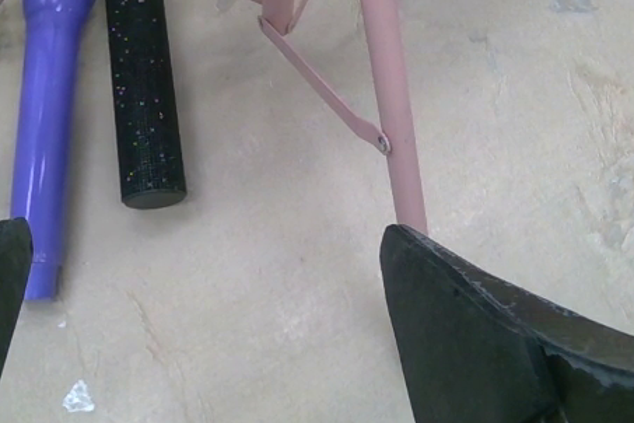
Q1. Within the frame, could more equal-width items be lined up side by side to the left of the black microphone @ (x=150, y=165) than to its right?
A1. no

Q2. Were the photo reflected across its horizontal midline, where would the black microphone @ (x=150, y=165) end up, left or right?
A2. left

